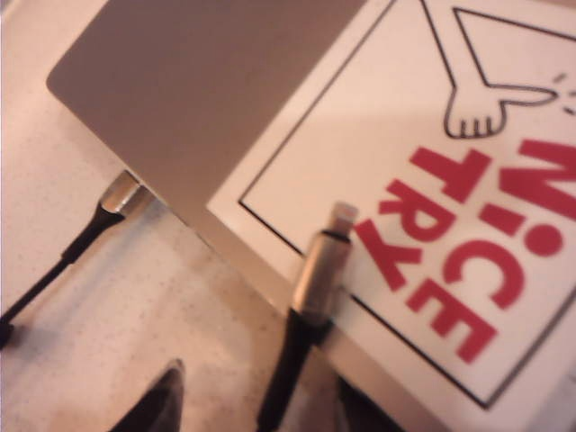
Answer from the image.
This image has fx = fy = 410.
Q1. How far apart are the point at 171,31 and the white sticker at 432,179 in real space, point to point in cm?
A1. 12.4 centimeters

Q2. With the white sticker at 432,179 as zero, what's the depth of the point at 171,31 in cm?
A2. 6.9 centimeters

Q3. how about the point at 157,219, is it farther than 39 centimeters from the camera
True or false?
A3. false

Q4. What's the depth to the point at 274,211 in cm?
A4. 11.0 centimeters

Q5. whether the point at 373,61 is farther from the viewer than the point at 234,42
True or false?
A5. false

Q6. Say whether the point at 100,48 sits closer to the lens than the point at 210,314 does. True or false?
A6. false

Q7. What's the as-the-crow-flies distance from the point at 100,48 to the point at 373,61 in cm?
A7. 13.1 centimeters

